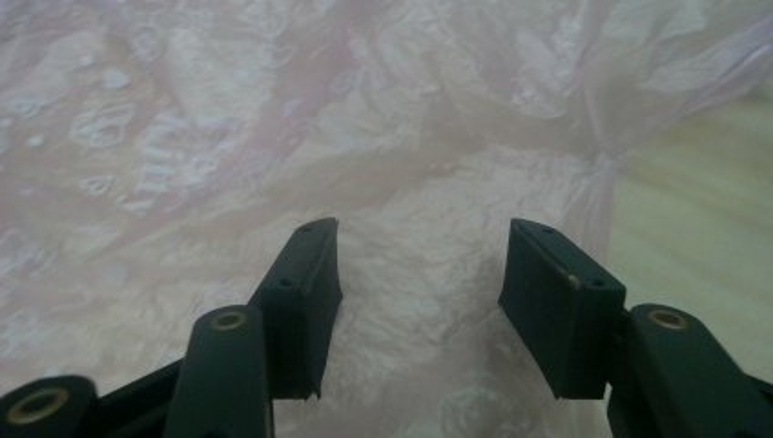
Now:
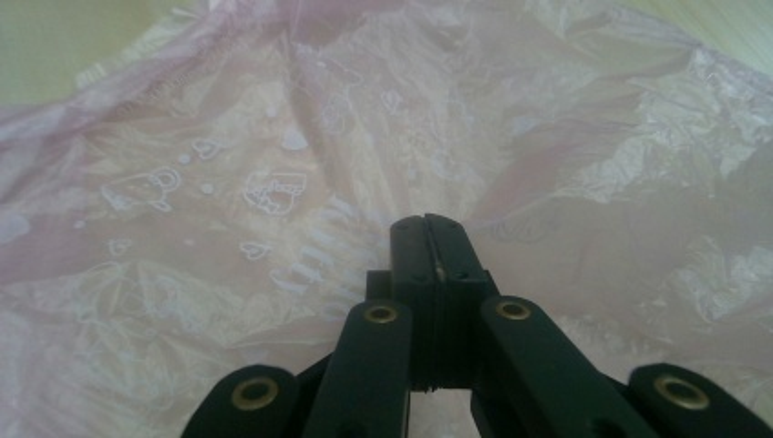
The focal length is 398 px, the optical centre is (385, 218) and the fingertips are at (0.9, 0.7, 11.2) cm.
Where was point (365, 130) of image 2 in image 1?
[182, 46]
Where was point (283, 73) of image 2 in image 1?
[88, 22]
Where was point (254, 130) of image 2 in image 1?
[71, 80]
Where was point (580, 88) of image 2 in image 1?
out of view
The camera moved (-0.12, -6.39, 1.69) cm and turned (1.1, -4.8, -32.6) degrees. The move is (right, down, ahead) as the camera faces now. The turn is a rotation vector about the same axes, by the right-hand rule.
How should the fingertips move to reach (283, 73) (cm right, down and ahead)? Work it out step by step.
Match in image 1: (88, 22)
Lens distortion: small
Without the rotation = (88, 22) rotated by (-1.1, 4.8, 32.6) degrees = (277, -74)
Disparity in y = -74 − 73 = -147 px
Pixels from centre = -74 − 218 = -292 px
Depth = (focal length × move down − pixels from centre × move ahead) / disparity = (398 × (-6.39) − (-292) × 1.69) / (-147) = (-2543.22 − (-493.48)) / (-147) = -2049.74 / (-147) = 13.9 cm
Right of the camera = (x − centre x) × depth / focal length = (283 − 385) × 13.9 / 398 = -3.6 cm
Down from the camera = (y − centre y) × depth / focal length = (73 − 218) × 13.9 / 398 = -5.1 cm
From the fingertips = (right, down, depth) − fingertips = (-3.6, -5.1, 13.9) − (0.9, 0.7, 11.2) = (-4.5, -5.8, 2.7) cm
Is that point where the fingertips would close? no
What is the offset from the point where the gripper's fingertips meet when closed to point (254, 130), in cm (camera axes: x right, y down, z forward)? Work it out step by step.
Match in image 1: (71, 80)
Lens distortion: small
Without the rotation = (71, 80) rotated by (-1.1, 4.8, 32.6) degrees = (235, -35)
Disparity in y = -35 − 130 = -165 px
Pixels from centre = -35 − 218 = -253 px
Depth = (focal length × move down − pixels from centre × move ahead) / disparity = (398 × (-6.39) − (-253) × 1.69) / (-165) = (-2543.22 − (-427.57)) / (-165) = -2115.65 / (-165) = 12.8 cm
Right of the camera = (x − centre x) × depth / focal length = (254 − 385) × 12.8 / 398 = -4.2 cm
Down from the camera = (y − centre y) × depth / focal length = (130 − 218) × 12.8 / 398 = -2.8 cm
From the fingertips = (right, down, depth) − fingertips = (-4.2, -2.8, 12.8) − (0.9, 0.7, 11.2) = (-5.1, -3.5, 1.6) cm
Is that point where the fingertips would close? no
